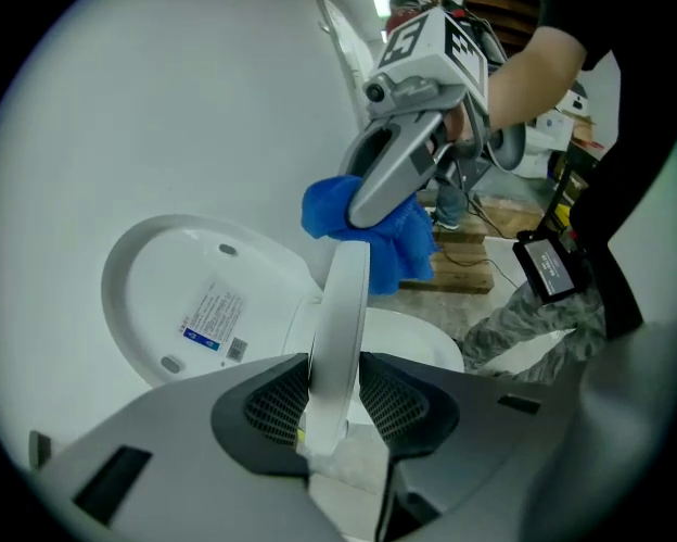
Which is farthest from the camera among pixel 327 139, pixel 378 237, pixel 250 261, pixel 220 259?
pixel 327 139

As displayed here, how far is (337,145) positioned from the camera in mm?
1047

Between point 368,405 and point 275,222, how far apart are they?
24.48 inches

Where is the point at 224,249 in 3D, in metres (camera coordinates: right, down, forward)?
(-0.270, -0.051, 0.341)

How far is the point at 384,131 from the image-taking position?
0.115 meters

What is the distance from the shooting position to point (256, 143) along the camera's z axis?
17.84 inches

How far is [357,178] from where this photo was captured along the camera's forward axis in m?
0.116

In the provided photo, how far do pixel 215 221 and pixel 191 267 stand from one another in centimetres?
11.2

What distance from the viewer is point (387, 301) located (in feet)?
3.391

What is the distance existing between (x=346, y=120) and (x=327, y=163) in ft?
2.481

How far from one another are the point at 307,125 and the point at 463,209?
1053 mm

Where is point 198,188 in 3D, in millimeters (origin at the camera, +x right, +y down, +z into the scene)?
(-356, -209, 315)

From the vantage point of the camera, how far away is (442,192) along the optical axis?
0.869m

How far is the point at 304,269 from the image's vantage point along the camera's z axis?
0.492 m

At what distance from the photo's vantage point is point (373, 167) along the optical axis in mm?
107

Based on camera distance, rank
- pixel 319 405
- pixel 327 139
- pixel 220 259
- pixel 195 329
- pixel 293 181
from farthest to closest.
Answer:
pixel 327 139 > pixel 293 181 > pixel 220 259 > pixel 195 329 > pixel 319 405

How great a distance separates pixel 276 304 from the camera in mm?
456

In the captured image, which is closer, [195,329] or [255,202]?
[195,329]

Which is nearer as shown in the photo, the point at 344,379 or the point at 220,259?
the point at 344,379

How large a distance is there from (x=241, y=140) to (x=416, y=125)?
57.7cm

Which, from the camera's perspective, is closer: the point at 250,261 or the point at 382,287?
the point at 382,287

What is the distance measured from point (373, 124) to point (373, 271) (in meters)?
0.145

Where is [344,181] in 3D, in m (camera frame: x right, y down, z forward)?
(0.004, -0.067, 0.115)
